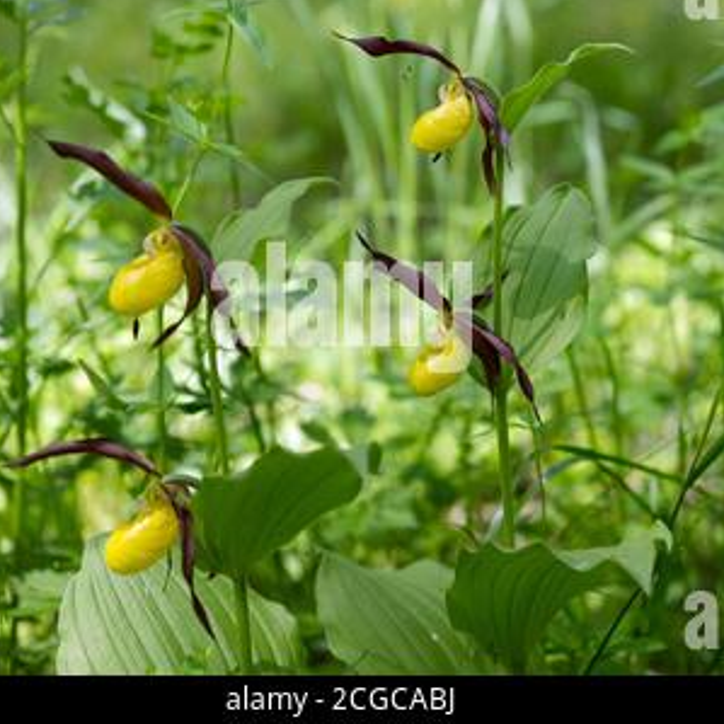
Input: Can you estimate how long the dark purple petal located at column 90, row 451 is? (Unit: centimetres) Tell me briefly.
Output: 5 cm, roughly.
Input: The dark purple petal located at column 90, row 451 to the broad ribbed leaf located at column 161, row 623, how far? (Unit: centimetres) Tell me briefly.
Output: I get 13 cm.
